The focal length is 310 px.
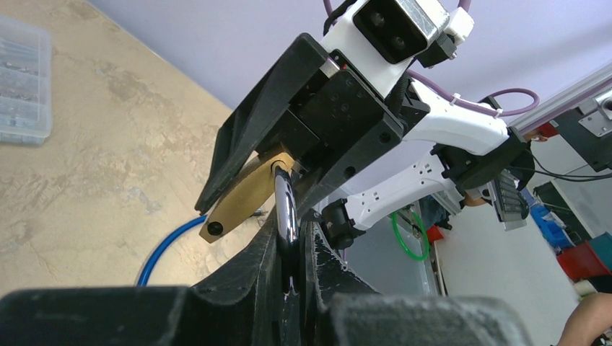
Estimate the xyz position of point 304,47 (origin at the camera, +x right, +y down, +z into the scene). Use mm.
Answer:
(-3, -76, 186)

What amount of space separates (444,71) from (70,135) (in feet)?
2.388

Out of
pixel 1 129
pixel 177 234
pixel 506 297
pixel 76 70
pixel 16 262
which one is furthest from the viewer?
pixel 506 297

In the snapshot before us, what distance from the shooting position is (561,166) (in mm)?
2481

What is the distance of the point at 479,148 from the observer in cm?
45.0

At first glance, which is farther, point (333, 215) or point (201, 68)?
point (201, 68)

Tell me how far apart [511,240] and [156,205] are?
2.884 m

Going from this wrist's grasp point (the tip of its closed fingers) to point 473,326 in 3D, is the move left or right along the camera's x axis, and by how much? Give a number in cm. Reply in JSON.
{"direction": "right", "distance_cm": 2.4}

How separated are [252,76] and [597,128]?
794mm

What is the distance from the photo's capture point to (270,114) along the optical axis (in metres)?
0.193

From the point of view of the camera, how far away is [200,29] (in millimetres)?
703

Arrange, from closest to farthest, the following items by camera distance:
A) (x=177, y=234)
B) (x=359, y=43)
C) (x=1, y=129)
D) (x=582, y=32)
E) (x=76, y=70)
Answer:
(x=359, y=43), (x=1, y=129), (x=177, y=234), (x=76, y=70), (x=582, y=32)

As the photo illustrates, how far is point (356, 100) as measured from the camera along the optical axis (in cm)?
20.9

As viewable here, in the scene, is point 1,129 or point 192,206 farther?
point 192,206

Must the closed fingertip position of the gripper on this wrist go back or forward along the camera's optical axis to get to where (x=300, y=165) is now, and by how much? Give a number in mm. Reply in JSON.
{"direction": "forward", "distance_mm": 91}

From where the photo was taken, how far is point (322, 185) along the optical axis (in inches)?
8.23

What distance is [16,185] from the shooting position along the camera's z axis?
0.388 metres

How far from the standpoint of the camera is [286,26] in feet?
2.232

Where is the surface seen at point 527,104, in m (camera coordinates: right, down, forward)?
(0.500, -0.161, 0.707)

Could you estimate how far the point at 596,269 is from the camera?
219.3cm

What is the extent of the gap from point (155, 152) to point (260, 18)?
0.365 m

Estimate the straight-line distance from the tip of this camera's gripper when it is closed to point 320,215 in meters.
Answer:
0.633

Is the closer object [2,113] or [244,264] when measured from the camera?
[244,264]

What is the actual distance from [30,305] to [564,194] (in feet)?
11.383

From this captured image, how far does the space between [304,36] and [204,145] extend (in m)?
0.516

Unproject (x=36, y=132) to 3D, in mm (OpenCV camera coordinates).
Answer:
(-359, -55, 404)

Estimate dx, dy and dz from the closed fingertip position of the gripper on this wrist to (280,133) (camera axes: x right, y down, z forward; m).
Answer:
(-0.015, -0.054, 0.081)
